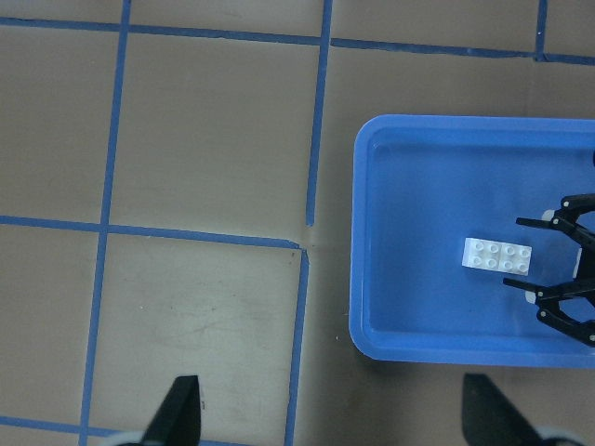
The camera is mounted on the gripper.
I want to know how far the point at (x=519, y=50) is from the camera. (in centimetres) Round it. Answer in JSON.
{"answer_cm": 50}

Tell me how much more distant the point at (x=575, y=382) is than the point at (x=165, y=420). (in centimetres) Round it. Answer in JSON.
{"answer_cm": 37}

dist the point at (x=517, y=256) to the point at (x=69, y=384), in centimetres? Round it. Answer in JSON.
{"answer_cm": 53}

Give me the depth of the point at (x=517, y=256). (in centimetres) Round it. Answer in JSON.
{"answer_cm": 47}

depth of the point at (x=69, y=384)
(in centimetres) Round it. Answer in JSON.
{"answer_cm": 51}

Need depth of the point at (x=203, y=107) from the camera. (in centimetres) Round it. Answer in JSON.
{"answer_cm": 51}

How far from the point at (x=519, y=50) is the point at (x=575, y=382), in centimetres? Round it. Answer in JSON.
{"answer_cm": 38}

Quick one: depth of the point at (x=223, y=105), in centimetres? Round it. Answer in JSON.
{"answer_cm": 51}

